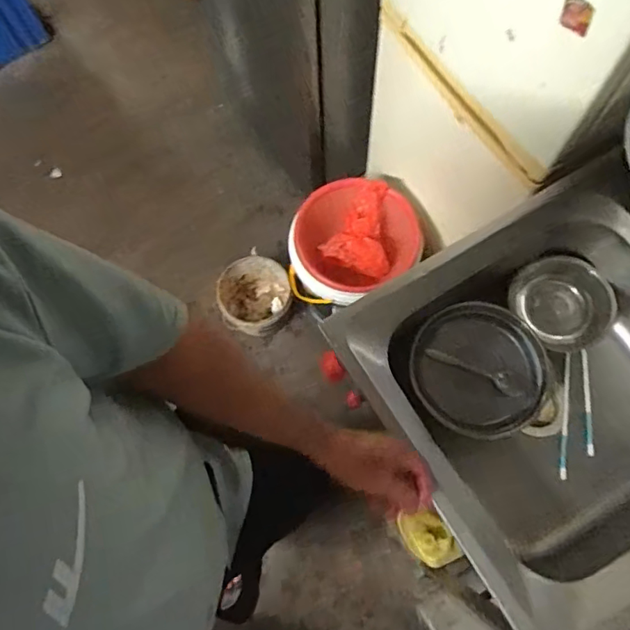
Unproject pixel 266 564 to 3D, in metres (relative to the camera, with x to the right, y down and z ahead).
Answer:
(-0.128, 0.659, 1.342)

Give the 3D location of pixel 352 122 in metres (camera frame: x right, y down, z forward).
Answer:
(0.128, -0.653, 1.720)

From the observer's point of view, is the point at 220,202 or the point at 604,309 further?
the point at 220,202

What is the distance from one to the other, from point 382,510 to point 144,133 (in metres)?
1.669

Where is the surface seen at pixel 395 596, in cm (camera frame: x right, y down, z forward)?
(20.9, 73.3, 132.1)

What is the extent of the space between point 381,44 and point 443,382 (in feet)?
2.518

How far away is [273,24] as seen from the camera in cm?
186.0

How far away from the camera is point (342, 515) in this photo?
1393 millimetres

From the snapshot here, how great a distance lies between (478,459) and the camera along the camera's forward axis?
82.1 cm

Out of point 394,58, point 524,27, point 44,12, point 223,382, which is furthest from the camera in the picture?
point 44,12

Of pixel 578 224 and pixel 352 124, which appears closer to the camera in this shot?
pixel 578 224

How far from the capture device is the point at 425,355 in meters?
0.841

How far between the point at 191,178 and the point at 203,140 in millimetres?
161

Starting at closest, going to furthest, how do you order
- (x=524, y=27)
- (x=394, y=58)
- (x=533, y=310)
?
(x=524, y=27) → (x=533, y=310) → (x=394, y=58)

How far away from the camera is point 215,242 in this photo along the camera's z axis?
179.1 cm

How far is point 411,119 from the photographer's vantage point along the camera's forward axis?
1.230 m

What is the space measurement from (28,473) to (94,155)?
2113 mm

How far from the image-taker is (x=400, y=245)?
136.9 centimetres

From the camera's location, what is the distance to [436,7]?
0.881 metres

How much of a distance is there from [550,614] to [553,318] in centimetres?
47.7

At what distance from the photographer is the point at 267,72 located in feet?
6.254

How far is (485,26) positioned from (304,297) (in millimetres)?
745

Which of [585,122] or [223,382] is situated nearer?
[223,382]
